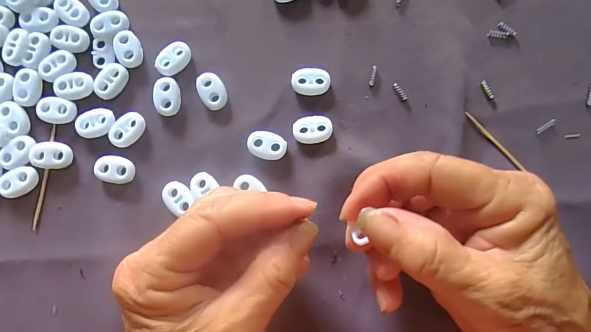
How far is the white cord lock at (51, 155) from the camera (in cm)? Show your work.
Edge pixels: (28, 156), (73, 156)
True span ≈ 2.6 cm
Span in pixels = 73 − 28 = 45 px
Focal length ≈ 360 px
Depth = focal length × true span ÷ span in pixels = 360 × 2.6 ÷ 45 = 20.8 cm
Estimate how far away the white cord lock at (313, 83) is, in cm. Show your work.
Edge pixels: (290, 81), (330, 81)
True span ≈ 2.4 cm
Span in pixels = 330 − 290 = 40 px
Depth = focal length × true span ÷ span in pixels = 360 × 2.4 ÷ 40 = 21.6 cm
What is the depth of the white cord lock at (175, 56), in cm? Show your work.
Edge pixels: (157, 70), (189, 47)
True span ≈ 2.4 cm
Span in pixels = √((189 − 157)² + (70 − 47)²) = 39 px
Depth = focal length × true span ÷ span in pixels = 360 × 2.4 ÷ 39 = 22.2 cm
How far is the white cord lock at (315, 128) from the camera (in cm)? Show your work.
Edge pixels: (292, 129), (333, 129)
True span ≈ 2.4 cm
Span in pixels = 333 − 292 = 41 px
Depth = focal length × true span ÷ span in pixels = 360 × 2.4 ÷ 41 = 21.1 cm
